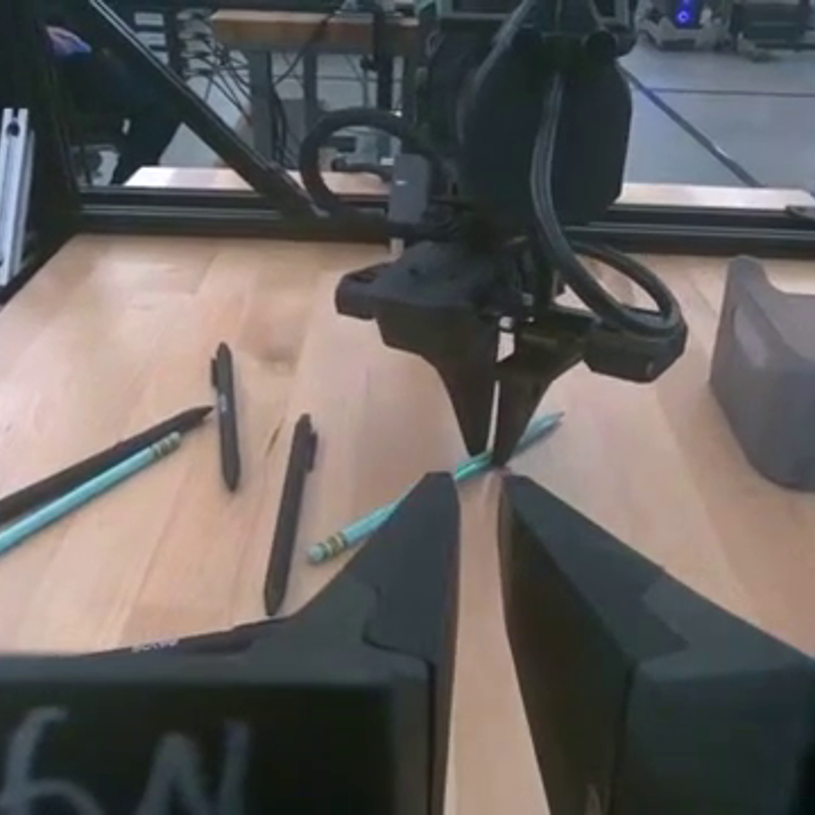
### To bring the black pen located at (304, 440) and the gripper together by moving only the black pen located at (304, 440), which way should it go in the camera view: left or right?
(1) right
(2) left
(1) right

### If the teal pencil located at (7, 539) got shoved toward the black pen located at (304, 440), would it move to the right from the camera's view?
(1) yes
(2) no
(1) yes

### Which sideways direction, left or right, would bring the gripper nearer to the teal pencil located at (7, 539) as the camera sees it?
(1) left
(2) right
(1) left

